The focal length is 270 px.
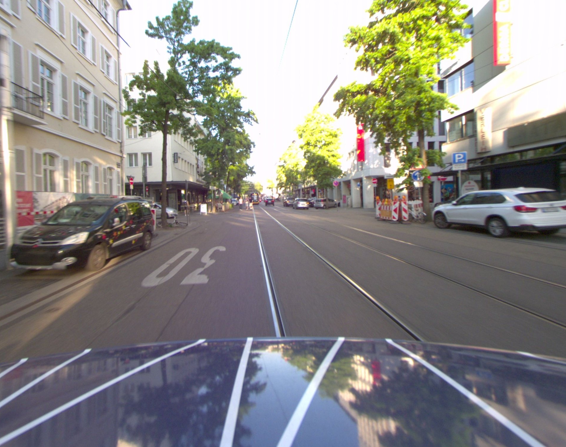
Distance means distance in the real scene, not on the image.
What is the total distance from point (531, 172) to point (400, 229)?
7468mm

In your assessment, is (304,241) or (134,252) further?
(304,241)

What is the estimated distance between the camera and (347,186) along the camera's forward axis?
135 ft

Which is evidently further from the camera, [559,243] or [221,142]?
[221,142]

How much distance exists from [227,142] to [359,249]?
2830 centimetres

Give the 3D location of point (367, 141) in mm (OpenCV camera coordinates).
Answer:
(9431, -9486, 31944)

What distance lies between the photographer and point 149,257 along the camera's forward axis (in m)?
8.08

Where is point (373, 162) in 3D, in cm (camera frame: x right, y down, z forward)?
(997, -702, 3167)

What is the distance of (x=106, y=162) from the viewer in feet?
51.3

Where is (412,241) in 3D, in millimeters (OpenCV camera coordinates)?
(4564, 596, 10548)

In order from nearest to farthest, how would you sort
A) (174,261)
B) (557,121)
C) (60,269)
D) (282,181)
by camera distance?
(60,269), (174,261), (557,121), (282,181)

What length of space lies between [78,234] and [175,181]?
23.7 m

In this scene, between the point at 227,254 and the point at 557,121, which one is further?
the point at 557,121

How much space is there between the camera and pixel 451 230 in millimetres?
13953

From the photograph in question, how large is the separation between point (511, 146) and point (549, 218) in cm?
751

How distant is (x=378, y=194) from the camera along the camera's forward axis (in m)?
38.3

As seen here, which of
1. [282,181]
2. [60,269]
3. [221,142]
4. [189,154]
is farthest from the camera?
[282,181]

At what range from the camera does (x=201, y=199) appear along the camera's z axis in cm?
4733

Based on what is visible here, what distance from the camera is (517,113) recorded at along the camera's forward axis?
15.1 meters

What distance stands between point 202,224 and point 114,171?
693 cm

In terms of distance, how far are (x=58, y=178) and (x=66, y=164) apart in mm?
827

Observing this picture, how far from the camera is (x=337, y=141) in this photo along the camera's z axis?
36103mm

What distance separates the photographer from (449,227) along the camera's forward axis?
1351 cm
